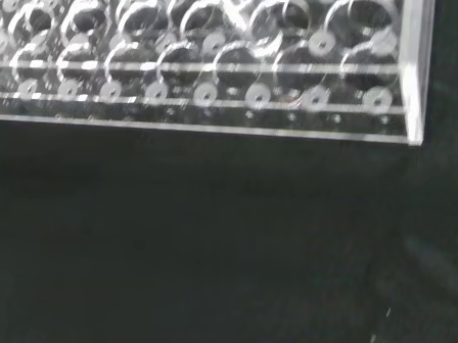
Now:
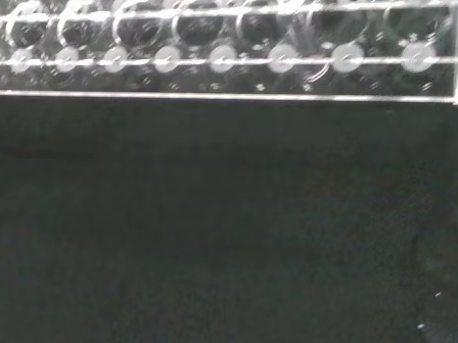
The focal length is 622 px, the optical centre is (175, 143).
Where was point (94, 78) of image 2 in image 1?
[94, 107]
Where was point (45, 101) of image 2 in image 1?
[49, 127]
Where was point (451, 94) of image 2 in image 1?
[405, 135]
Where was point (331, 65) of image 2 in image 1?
[301, 106]
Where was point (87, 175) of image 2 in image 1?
[86, 195]
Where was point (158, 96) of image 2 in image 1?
[150, 127]
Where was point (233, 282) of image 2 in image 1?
[212, 296]
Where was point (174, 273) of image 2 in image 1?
[161, 286]
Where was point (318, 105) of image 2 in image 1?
[291, 141]
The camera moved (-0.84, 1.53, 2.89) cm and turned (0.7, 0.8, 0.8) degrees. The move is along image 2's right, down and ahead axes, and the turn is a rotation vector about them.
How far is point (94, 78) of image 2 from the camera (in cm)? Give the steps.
Same point in image 1: (94, 107)
Lens distortion: small
With the camera's turn undone = (94, 107) rotated by (-0.7, -0.8, -0.8) degrees = (85, 116)
Parallax in y = 116 - 78 = 38 px
Pixels from centre = 116 - 143 = -27 px
Depth = (focal length · move down - pixels from centre · move ahead) / parallax = (622 · 1.53 - (-27) · 2.89) / 38 = (951.66 - (-78.03)) / 38 = 1029.69 / 38 = 27.1 cm
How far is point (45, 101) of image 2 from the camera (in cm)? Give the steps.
Same point in image 1: (49, 127)
Lens distortion: small
With the camera's turn undone = (49, 127) rotated by (-0.7, -0.8, -0.8) degrees = (40, 136)
Parallax in y = 136 - 101 = 35 px
Pixels from centre = 136 - 143 = -7 px
Depth = (focal length · move down - pixels from centre · move ahead) / parallax = (622 · 1.53 - (-7) · 2.89) / 35 = (951.66 - (-20.23)) / 35 = 971.89 / 35 = 27.8 cm
